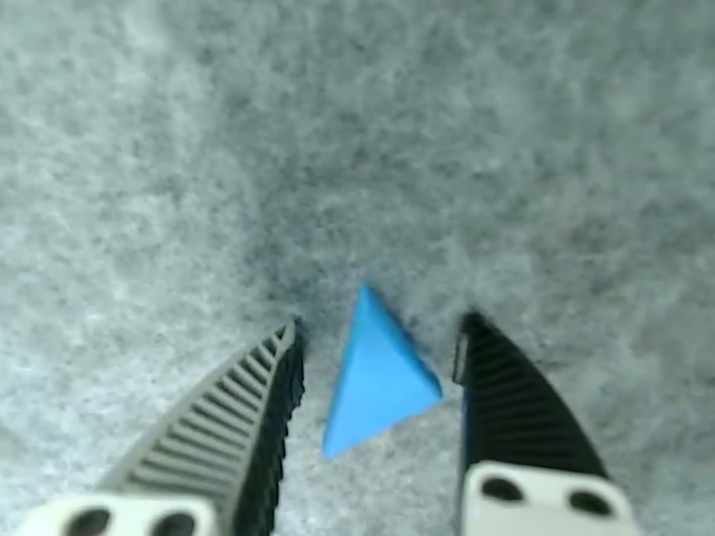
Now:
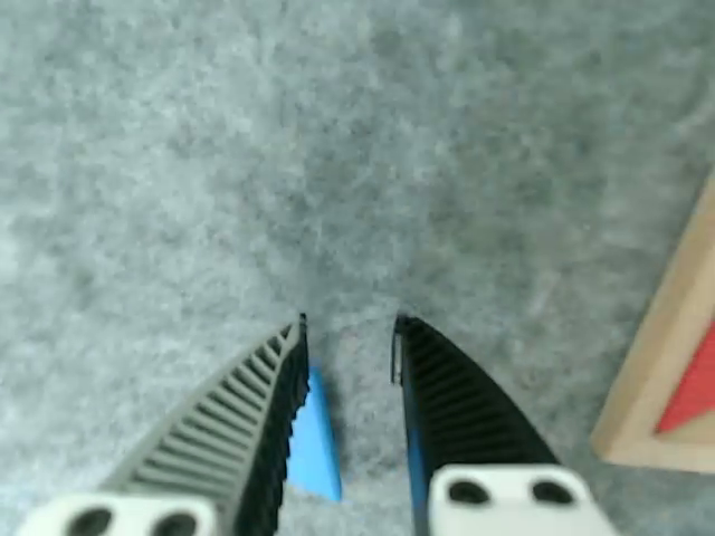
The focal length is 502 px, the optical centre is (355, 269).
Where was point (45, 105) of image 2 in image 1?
out of view
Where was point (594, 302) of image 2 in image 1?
out of view
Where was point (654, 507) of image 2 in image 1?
out of view
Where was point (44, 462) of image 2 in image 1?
[146, 354]
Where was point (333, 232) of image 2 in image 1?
[575, 50]
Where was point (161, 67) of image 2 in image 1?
out of view
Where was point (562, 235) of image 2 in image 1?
out of view
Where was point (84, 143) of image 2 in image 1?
out of view
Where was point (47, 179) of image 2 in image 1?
out of view
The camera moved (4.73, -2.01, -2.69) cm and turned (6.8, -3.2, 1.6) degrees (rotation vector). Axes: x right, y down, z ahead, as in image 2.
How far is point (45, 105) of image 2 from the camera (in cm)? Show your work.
Match in image 1: out of view, so can't triangulate
Depth by eye ~ 10.3 cm
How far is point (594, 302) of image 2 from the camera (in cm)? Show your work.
Match in image 1: out of view, so can't triangulate
Depth by eye ~ 12.7 cm
